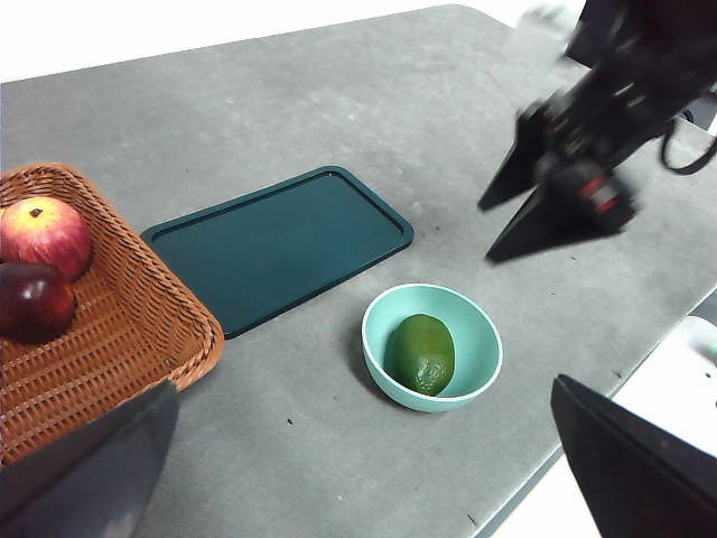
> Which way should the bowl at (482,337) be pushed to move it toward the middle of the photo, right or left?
Left.
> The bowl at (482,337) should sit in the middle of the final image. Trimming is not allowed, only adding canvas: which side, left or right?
Right.
